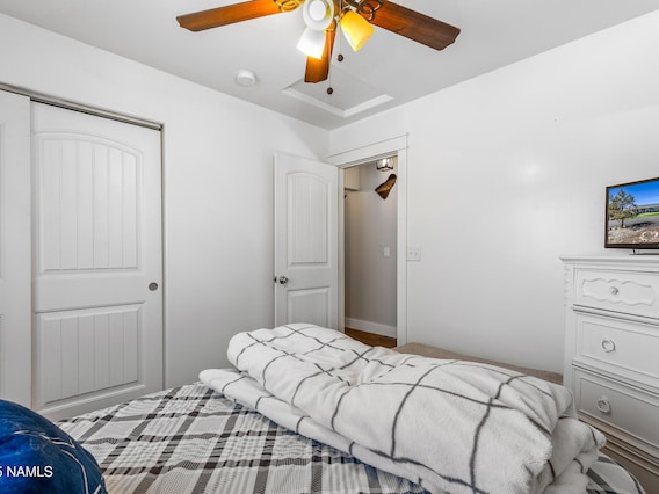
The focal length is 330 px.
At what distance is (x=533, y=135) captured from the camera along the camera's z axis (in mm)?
2065

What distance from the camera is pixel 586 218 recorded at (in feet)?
6.08

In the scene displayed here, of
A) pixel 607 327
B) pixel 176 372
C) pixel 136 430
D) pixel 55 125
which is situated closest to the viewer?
pixel 136 430

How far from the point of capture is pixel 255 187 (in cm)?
279

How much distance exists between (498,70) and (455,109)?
0.35 metres

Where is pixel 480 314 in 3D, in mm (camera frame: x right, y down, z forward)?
(1059, 474, 2293)

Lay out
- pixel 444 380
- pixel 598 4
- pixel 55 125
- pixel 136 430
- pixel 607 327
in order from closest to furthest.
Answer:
1. pixel 444 380
2. pixel 136 430
3. pixel 607 327
4. pixel 598 4
5. pixel 55 125

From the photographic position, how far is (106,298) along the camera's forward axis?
2.10 m

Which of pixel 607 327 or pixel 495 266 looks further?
pixel 495 266

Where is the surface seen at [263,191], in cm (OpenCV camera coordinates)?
(-56, -47, 283)

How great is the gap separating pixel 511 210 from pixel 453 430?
185cm

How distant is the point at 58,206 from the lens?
1941 millimetres

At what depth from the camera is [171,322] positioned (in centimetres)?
233

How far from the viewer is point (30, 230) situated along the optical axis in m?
1.85

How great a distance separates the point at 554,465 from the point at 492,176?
1.92 metres

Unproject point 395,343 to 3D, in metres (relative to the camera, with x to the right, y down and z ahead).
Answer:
(0.80, 1.17, 3.98)

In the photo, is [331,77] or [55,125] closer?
[55,125]

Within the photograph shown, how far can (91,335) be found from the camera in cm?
204

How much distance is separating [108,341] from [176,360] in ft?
1.49

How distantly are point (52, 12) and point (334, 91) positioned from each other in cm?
176

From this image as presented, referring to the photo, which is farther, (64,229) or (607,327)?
(64,229)

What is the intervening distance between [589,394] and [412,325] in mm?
1333

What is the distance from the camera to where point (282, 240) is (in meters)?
2.81
